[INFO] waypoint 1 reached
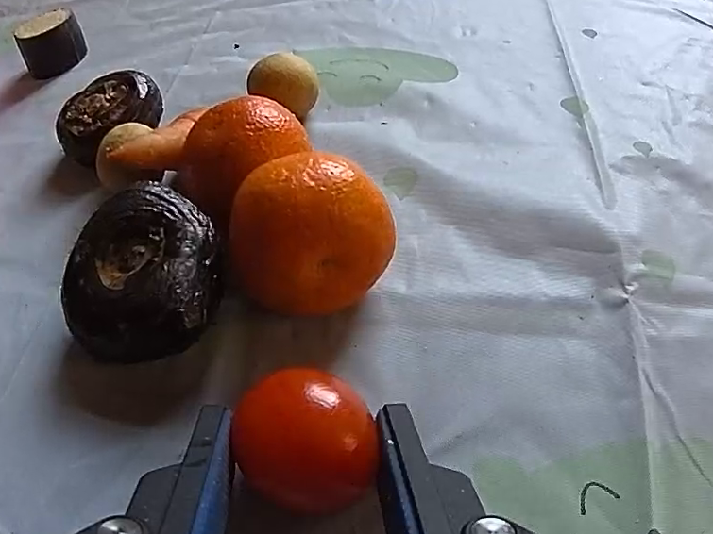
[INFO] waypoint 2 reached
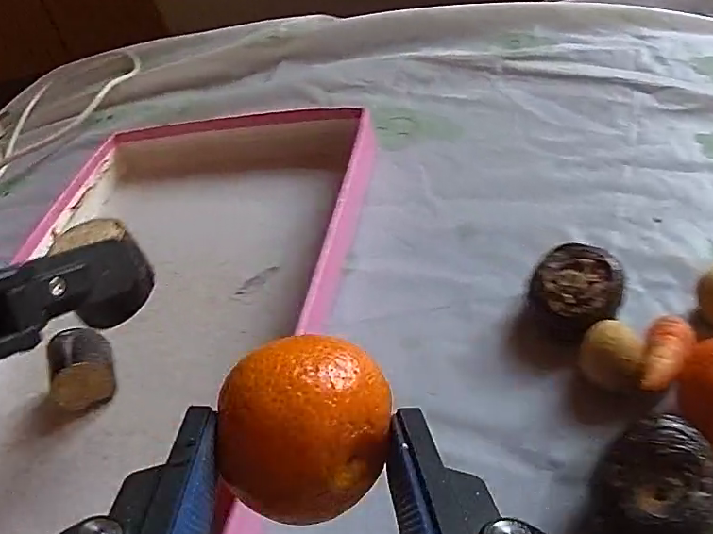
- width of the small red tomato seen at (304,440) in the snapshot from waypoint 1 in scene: 2.8 cm
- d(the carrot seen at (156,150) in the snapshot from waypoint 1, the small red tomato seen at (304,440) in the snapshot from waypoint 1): 10.2 cm
